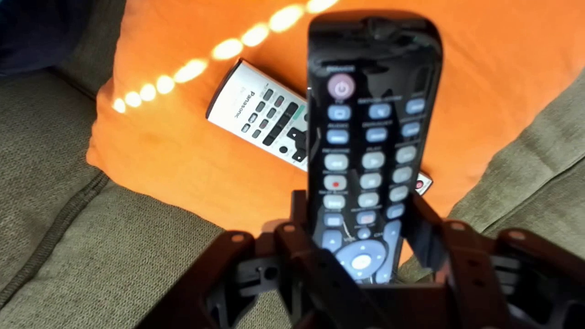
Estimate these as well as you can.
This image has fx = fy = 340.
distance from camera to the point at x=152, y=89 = 25 cm
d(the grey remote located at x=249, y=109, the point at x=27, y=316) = 30 cm
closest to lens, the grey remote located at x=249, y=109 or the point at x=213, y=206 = The grey remote located at x=249, y=109
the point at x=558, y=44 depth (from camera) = 24 cm
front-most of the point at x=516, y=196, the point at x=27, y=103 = The point at x=27, y=103
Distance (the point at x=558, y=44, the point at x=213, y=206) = 30 cm
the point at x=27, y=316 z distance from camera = 32 cm
